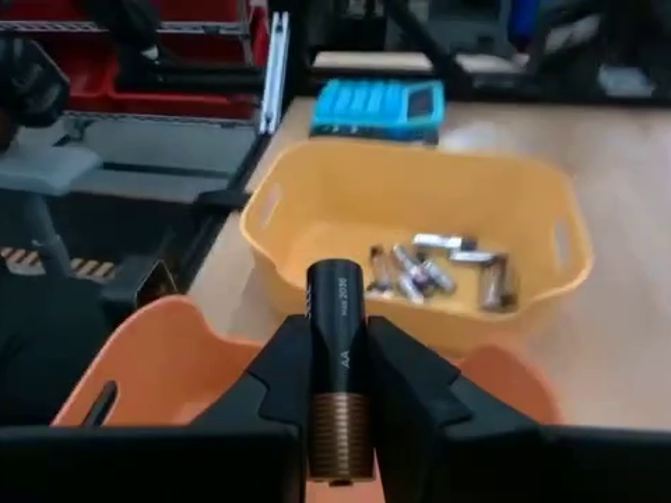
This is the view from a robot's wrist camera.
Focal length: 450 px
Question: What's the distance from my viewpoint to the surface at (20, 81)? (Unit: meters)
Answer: 0.346 m

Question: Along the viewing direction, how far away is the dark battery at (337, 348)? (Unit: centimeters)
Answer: 9.3 cm

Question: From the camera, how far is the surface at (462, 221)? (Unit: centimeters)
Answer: 36.7 cm

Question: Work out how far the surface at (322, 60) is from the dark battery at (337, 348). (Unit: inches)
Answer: 22.9 in

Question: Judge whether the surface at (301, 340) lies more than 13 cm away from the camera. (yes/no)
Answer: no

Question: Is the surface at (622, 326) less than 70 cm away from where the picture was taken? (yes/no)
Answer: yes

